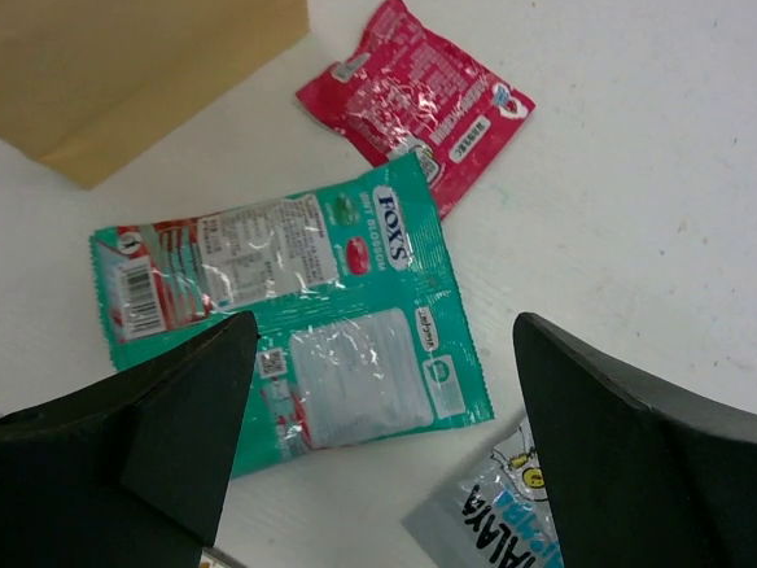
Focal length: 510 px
Question: Is the target, the candy bag at <486, 519>, left or right of where the fingers are?
Answer: right

Question: How far must the end effector move forward until its tips are level with the teal bag at <342, 272> (cm)?
Answer: 7.2

Question: What's the remaining forward stroke to the small red packet at <408, 94> (cm)?
Answer: 16.6

Question: Does the small red packet at <408, 94> lie left or right of the jaws?
Answer: right

